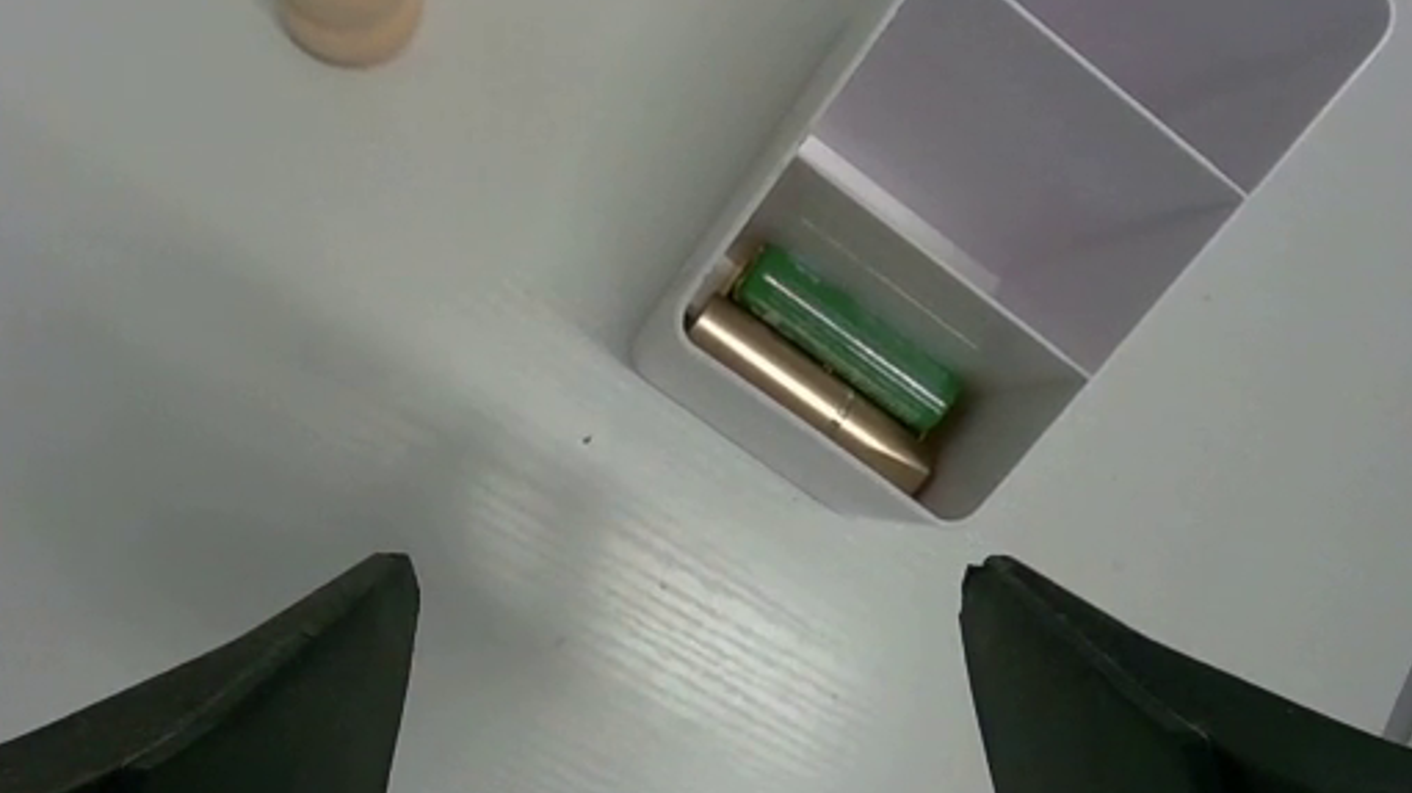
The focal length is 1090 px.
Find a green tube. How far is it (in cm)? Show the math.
Location: (777, 291)
Opposite edges: (750, 268), (946, 411)
Span in pixels = √((946 − 750)² + (411 − 268)²) = 243 px
Physical span ≈ 6.9 cm
Distance = focal length × physical span / span in pixels = 1090 × 6.9 / 243 = 31.0 cm
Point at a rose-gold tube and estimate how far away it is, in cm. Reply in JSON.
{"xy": [728, 332], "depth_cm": 29.9}
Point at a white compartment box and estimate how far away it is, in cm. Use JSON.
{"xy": [1126, 29], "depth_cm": 29.2}
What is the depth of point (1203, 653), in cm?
37.4
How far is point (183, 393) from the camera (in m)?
0.30
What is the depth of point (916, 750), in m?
0.35
